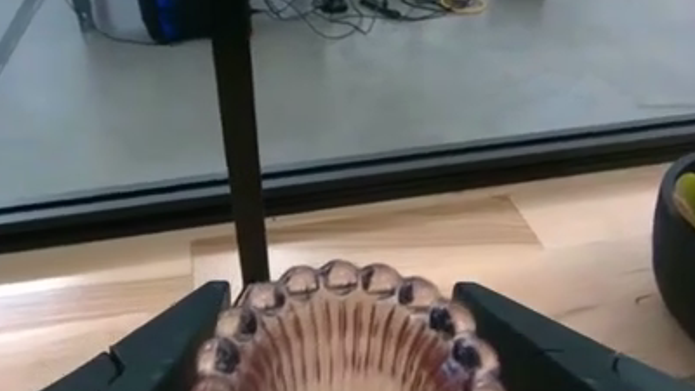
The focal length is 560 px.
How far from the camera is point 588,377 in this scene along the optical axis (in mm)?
70

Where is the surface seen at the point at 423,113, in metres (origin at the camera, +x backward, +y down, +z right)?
(-2.107, -0.298, 0.269)

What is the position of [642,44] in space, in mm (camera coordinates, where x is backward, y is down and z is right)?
(-2599, -660, 1278)

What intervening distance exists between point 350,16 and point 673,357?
2788 mm

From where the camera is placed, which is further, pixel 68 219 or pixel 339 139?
pixel 339 139

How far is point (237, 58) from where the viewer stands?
15.1 cm

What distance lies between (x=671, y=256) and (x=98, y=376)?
229mm

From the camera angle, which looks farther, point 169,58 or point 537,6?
point 537,6

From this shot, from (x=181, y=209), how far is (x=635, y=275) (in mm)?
227

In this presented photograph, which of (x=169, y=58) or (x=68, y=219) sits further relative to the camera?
(x=169, y=58)

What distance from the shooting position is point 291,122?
2040 mm

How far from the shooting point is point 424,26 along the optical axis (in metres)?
2.749

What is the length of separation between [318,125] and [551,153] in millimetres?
1726

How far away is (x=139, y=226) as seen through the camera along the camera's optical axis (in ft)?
0.950

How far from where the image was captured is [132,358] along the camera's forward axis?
70mm

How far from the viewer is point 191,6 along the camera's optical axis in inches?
101.97

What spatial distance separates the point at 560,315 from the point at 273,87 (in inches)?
81.94

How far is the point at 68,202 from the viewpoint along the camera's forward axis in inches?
11.20

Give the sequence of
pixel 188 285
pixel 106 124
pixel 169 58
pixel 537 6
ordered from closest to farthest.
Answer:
1. pixel 188 285
2. pixel 106 124
3. pixel 169 58
4. pixel 537 6

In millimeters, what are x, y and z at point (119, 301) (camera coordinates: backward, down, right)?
(-254, 50, -108)

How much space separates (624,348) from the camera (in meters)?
0.245

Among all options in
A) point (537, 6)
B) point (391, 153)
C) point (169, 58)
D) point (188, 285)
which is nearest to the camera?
point (188, 285)

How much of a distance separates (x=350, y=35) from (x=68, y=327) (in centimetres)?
254.7
